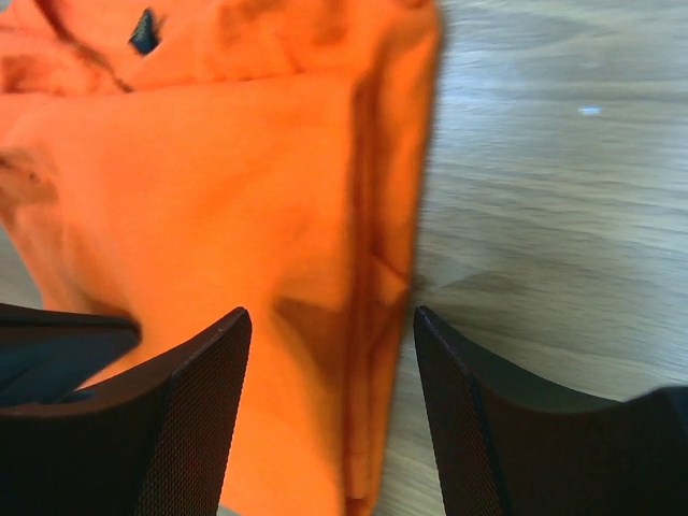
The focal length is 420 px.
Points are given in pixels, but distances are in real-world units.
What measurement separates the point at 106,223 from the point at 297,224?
96mm

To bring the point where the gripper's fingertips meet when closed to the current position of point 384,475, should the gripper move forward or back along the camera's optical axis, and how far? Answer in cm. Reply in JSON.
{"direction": "forward", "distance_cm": 3.5}

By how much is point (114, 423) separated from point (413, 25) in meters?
0.122

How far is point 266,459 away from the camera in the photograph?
0.577ft

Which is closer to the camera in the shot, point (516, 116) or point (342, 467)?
point (516, 116)

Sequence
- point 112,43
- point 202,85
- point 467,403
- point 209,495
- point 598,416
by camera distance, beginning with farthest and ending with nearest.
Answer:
point 112,43 > point 202,85 > point 209,495 > point 467,403 > point 598,416

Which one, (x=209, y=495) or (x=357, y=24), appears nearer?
(x=209, y=495)

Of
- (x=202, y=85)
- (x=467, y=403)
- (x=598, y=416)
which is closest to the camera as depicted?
(x=598, y=416)

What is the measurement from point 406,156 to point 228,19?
76 mm

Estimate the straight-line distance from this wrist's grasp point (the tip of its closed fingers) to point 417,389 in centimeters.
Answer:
4.7

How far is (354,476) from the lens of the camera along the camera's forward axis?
16.5cm

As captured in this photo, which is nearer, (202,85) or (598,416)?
(598,416)

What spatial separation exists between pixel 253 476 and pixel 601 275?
15.7 cm

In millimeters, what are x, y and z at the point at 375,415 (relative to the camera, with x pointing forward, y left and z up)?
(166, -11, -61)

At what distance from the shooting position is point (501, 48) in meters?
0.117

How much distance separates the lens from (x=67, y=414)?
5.5 centimetres

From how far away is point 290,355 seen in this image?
0.512ft

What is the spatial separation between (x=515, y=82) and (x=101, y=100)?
0.159 meters

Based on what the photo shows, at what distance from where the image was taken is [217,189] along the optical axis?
15.2cm

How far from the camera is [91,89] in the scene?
0.184m

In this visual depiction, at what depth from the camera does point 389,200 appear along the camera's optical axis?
0.141 meters

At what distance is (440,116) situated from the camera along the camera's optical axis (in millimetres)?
130

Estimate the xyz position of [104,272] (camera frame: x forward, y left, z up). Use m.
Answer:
(0.201, 0.116, -0.006)

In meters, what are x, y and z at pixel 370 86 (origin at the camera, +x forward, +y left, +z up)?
(0.129, -0.007, 0.053)

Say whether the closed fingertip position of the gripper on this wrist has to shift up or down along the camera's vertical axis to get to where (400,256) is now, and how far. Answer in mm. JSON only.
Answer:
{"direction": "up", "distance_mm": 21}

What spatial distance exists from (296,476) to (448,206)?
123 millimetres

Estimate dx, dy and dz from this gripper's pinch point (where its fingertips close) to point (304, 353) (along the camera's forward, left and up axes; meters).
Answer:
(0.004, 0.009, -0.014)
